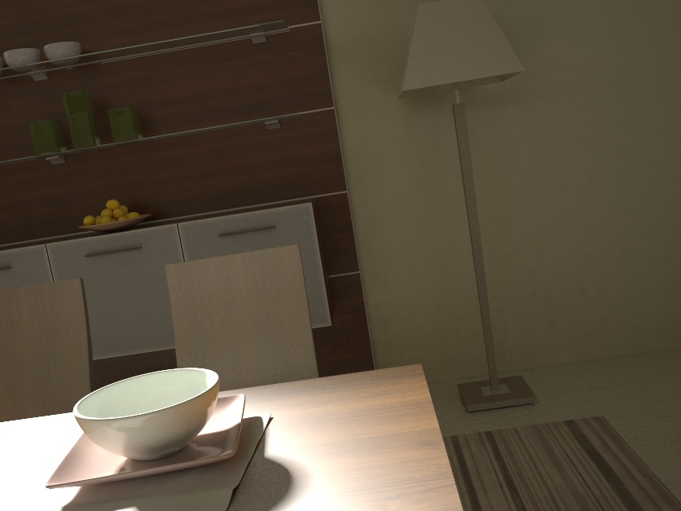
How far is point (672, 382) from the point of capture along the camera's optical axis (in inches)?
127

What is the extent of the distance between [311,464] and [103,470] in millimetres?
331

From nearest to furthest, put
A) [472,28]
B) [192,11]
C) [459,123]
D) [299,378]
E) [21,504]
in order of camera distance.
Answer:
[21,504]
[299,378]
[472,28]
[459,123]
[192,11]

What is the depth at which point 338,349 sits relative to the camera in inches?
144

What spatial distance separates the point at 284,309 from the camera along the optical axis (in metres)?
1.86

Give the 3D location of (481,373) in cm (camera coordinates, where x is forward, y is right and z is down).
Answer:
(370, 72, 60)

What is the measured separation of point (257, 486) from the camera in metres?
1.01

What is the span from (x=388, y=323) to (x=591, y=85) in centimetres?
152

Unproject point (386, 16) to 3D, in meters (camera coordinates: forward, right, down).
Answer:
(3.46, 0.22, -1.14)

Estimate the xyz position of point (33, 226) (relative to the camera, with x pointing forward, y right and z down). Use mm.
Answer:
(3610, -1540, -147)

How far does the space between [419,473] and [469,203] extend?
238 cm

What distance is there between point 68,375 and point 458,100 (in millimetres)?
2067

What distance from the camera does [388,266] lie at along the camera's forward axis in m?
3.63

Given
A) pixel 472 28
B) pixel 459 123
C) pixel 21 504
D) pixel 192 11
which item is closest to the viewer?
pixel 21 504

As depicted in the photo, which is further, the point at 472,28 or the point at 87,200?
the point at 87,200

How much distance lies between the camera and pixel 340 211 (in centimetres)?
356

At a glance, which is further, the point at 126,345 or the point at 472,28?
the point at 126,345

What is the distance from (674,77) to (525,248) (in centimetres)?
106

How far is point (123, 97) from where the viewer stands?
3.51 metres

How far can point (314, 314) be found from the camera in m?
3.29

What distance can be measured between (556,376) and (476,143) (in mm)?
1201

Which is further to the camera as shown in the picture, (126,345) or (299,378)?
(126,345)

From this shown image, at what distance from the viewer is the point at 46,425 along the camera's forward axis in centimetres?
144
